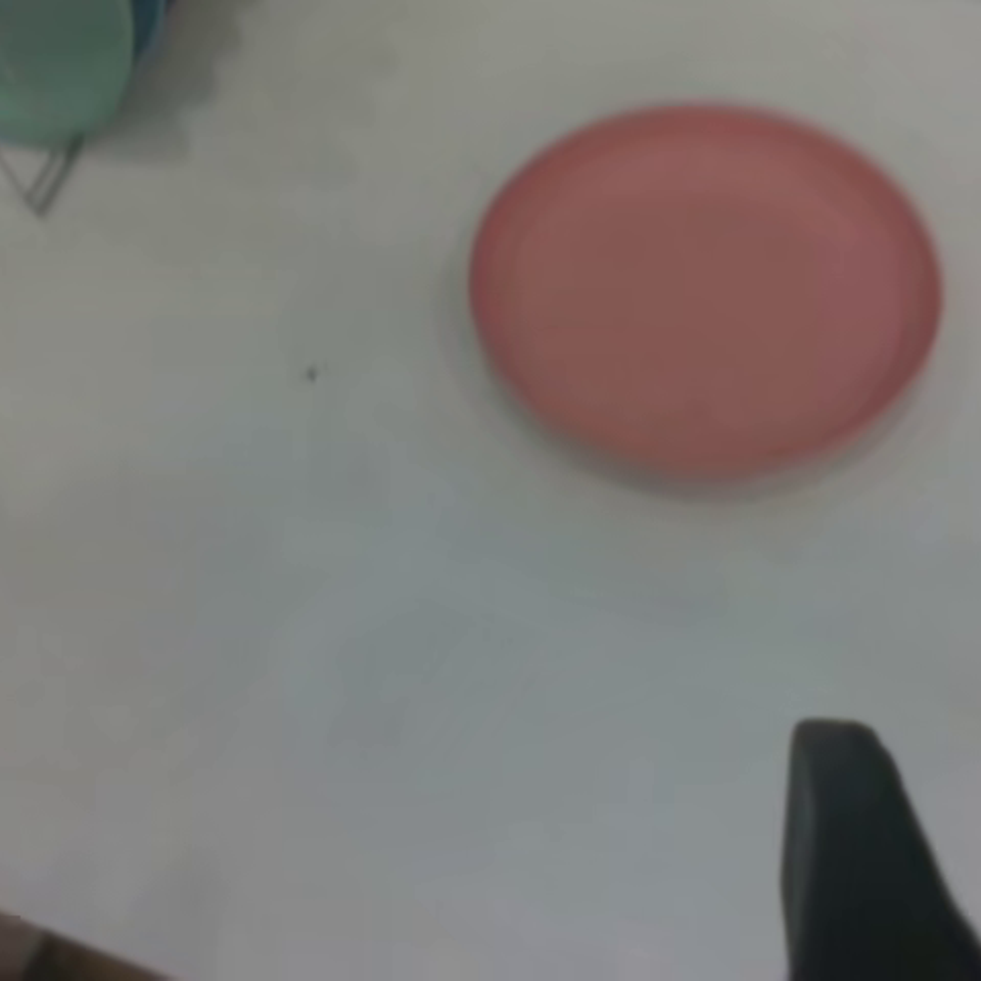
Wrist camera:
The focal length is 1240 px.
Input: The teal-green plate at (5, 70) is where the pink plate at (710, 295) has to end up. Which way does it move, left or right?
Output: Left
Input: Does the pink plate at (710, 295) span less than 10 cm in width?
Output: Nope
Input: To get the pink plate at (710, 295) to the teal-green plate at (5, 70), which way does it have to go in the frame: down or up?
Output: Up
